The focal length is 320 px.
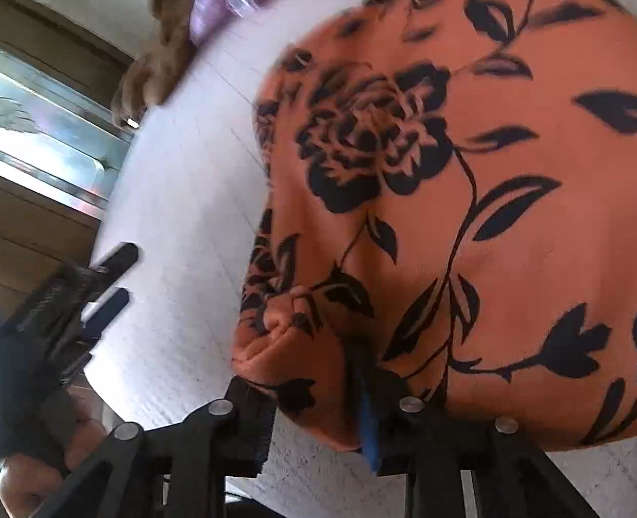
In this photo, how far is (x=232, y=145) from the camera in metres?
0.277

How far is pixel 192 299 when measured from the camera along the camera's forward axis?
232 mm

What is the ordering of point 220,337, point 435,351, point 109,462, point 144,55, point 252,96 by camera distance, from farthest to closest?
1. point 144,55
2. point 252,96
3. point 220,337
4. point 435,351
5. point 109,462

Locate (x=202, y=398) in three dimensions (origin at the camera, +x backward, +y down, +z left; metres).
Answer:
(-0.191, 0.095, 0.079)

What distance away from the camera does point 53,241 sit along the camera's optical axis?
64.4 cm

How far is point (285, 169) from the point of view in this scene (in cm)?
13.6

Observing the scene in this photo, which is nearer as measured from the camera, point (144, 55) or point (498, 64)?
point (498, 64)

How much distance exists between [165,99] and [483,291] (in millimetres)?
623

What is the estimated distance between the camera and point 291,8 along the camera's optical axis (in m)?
0.340

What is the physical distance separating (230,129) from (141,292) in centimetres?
19.4

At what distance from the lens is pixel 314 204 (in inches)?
4.76

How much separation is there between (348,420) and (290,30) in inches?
15.42

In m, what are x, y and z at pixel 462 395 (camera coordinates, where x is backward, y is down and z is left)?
(-0.082, 0.041, -0.043)

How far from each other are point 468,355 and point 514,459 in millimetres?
37

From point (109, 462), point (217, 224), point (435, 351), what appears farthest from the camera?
point (217, 224)

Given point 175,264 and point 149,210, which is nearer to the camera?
point 175,264

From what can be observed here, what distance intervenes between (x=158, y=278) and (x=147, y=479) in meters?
0.259

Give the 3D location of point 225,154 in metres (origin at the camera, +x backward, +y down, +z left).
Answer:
(-0.278, -0.098, 0.086)

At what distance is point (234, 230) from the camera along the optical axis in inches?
8.96

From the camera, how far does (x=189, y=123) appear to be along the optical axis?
0.376 m

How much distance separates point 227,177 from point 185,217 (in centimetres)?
6.3

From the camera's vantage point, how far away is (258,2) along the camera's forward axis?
1.257 ft

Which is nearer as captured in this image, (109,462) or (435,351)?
(109,462)
